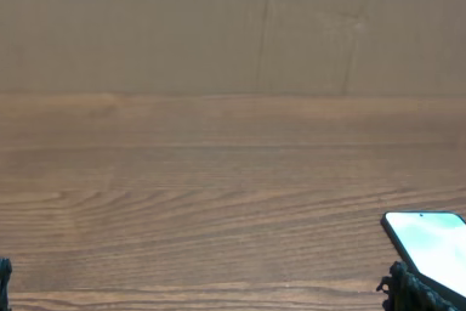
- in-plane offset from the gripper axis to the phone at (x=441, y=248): 208mm right, then 159mm down
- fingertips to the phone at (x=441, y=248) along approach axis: 197mm
